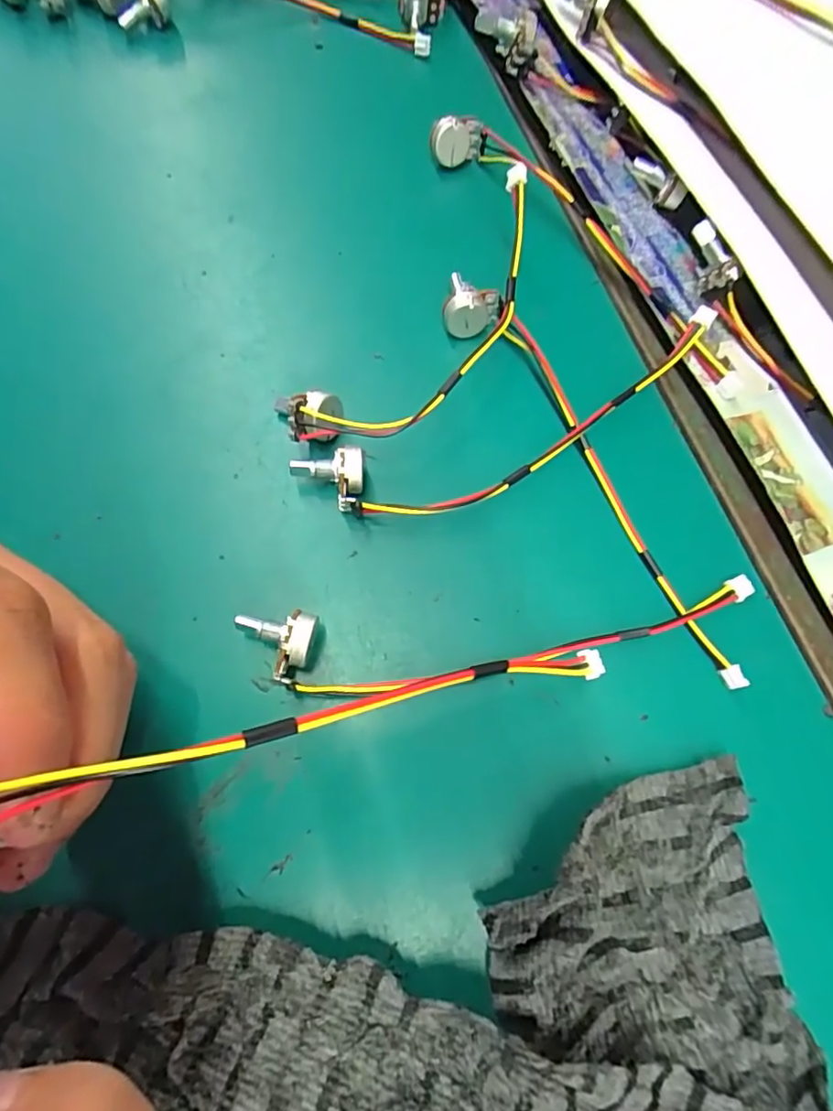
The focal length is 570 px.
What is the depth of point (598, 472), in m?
0.190
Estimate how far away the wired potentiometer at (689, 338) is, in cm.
19.9
